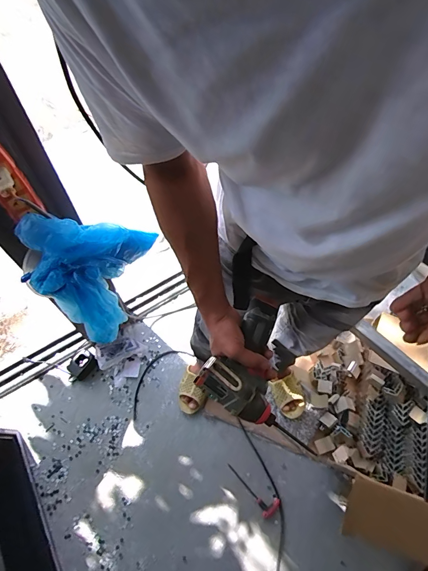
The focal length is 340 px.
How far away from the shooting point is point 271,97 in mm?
225

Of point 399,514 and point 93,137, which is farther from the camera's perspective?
point 93,137

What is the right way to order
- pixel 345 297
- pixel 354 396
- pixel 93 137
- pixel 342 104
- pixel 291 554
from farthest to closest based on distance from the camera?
pixel 93 137 → pixel 354 396 → pixel 291 554 → pixel 345 297 → pixel 342 104

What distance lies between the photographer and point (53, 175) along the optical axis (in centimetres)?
66.8

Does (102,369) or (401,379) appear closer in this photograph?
(401,379)

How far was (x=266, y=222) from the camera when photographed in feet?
1.246

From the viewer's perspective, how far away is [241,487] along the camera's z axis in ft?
3.538

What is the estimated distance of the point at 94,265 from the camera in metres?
0.739

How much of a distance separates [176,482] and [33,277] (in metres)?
0.785

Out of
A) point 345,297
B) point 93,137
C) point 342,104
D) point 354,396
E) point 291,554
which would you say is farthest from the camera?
point 93,137

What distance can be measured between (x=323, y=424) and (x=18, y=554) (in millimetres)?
1017

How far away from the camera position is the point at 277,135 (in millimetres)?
250

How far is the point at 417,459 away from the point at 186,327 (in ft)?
2.838

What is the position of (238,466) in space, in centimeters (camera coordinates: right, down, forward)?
(8.1, 59.6, 111.1)

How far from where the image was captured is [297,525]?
1.040 meters

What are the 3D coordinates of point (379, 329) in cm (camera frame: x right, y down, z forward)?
(55.3, 14.6, 112.4)

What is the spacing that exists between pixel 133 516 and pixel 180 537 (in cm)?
15.6

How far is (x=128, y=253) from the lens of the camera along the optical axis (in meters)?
0.827

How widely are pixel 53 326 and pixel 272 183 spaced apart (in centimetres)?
128.0

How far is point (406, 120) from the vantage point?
22.3cm

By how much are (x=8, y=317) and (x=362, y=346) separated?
1388 mm

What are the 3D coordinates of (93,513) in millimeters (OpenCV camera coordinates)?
(-368, 697, 1030)

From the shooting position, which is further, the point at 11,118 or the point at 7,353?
the point at 7,353
